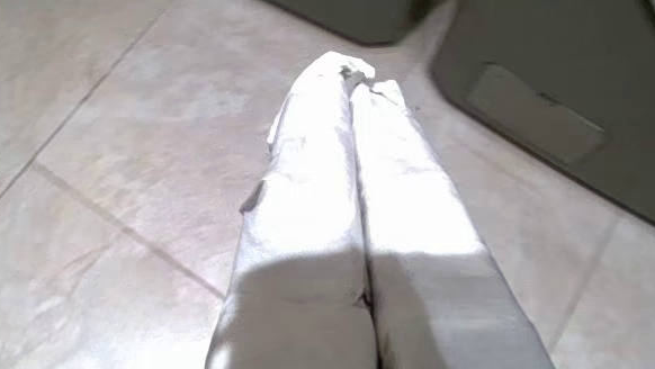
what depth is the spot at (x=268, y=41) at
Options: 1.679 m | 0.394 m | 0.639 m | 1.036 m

1.036 m

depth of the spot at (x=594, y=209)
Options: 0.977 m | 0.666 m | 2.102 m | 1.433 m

0.977 m

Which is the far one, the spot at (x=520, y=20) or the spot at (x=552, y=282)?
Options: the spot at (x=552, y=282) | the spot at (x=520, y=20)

the spot at (x=552, y=282)

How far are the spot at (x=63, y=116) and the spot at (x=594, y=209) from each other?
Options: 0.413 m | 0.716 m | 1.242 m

0.716 m

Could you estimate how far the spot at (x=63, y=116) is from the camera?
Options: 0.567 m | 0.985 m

0.985 m

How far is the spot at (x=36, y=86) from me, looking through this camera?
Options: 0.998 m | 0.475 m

0.998 m

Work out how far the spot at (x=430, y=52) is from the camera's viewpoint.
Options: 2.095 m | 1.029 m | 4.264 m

1.029 m

